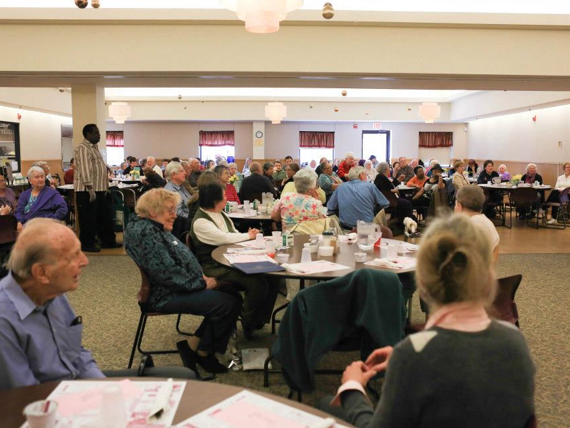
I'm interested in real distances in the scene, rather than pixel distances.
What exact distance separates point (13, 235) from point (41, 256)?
4.64 m

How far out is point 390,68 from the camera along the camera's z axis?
765 cm

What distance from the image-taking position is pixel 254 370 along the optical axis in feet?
12.5

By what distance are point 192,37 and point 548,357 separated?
614 centimetres

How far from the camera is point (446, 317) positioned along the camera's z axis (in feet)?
4.46

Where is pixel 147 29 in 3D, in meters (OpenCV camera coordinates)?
(-1.98, -2.66, 7.55)

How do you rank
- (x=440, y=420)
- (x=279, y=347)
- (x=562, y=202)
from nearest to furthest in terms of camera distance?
1. (x=440, y=420)
2. (x=279, y=347)
3. (x=562, y=202)

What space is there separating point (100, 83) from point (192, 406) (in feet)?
27.0

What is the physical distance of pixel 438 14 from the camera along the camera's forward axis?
24.4 feet

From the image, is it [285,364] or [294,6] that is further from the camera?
[294,6]

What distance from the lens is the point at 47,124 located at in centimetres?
1675

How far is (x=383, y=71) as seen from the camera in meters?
7.67

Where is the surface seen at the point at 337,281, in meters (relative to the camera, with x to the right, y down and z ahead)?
(0.27, 0.34, 2.66)

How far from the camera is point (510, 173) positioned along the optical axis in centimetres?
1554

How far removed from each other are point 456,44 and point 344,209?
314cm

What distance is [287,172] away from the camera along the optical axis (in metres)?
9.21

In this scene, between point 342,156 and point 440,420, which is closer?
point 440,420

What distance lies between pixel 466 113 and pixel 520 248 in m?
9.49

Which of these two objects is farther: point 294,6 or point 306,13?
point 306,13

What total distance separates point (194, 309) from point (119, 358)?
953 mm

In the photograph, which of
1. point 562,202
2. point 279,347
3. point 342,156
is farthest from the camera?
point 342,156

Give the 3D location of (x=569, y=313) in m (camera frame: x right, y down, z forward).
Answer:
(2.82, 0.98, 5.11)

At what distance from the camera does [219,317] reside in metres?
3.59
